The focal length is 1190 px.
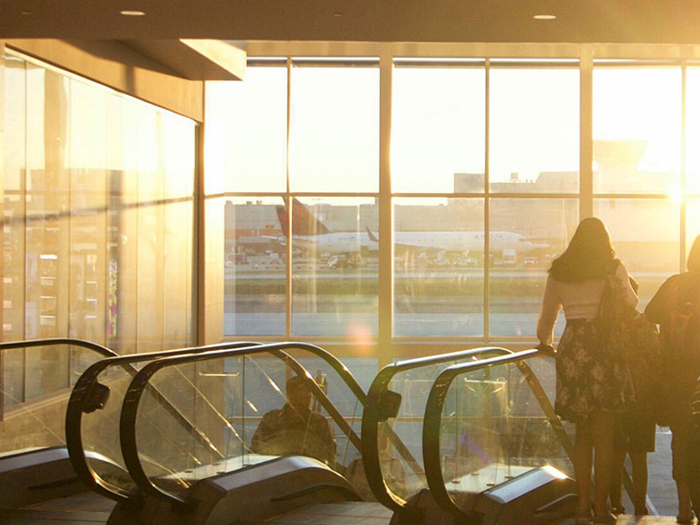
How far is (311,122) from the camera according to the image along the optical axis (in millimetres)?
16294

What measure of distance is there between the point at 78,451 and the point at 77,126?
642cm

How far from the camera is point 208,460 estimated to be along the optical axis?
657cm

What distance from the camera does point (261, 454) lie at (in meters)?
6.79

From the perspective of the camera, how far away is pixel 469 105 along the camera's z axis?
15.8m

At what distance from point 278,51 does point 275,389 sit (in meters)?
9.77

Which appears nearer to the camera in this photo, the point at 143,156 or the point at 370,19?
the point at 370,19

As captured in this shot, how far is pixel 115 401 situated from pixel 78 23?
2.86 meters

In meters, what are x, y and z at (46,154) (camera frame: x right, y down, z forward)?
(-2.61, -0.95, 11.04)

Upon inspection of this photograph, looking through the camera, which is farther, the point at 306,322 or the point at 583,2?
the point at 306,322

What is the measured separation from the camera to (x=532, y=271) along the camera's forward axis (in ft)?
52.2

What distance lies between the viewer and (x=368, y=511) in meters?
6.27

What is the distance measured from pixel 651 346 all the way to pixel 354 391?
2.23m

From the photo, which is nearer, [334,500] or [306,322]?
[334,500]

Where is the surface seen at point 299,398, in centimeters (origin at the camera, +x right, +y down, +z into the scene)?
(-29, 80, 719)

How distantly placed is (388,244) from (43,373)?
8.39 m

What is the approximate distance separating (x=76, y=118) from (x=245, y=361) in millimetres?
5295

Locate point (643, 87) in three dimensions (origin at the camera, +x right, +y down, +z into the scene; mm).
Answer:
(3863, -2323, 15335)

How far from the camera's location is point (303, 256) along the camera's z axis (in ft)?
54.6

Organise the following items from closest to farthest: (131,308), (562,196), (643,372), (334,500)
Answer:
(643,372)
(334,500)
(131,308)
(562,196)

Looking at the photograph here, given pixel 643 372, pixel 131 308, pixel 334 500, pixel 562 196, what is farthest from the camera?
pixel 562 196

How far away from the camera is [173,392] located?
6.68m

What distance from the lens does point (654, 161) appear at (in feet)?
50.4
